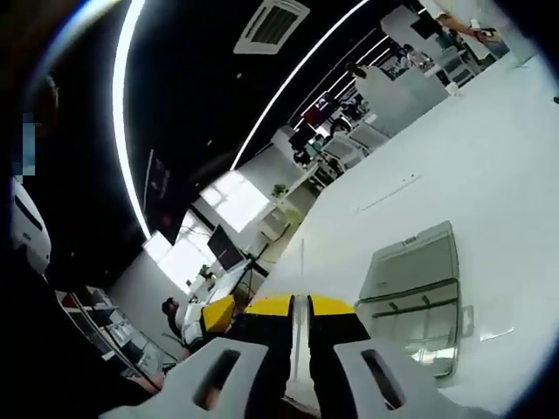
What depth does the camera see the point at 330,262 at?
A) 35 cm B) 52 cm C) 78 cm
B
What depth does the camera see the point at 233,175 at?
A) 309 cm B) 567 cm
B
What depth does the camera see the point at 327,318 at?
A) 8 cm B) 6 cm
A
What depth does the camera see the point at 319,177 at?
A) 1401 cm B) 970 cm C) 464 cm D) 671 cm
C
